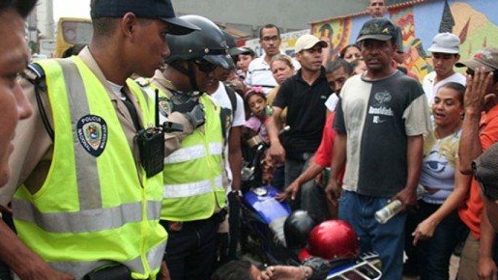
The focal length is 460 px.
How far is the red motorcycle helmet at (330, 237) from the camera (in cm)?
297.7
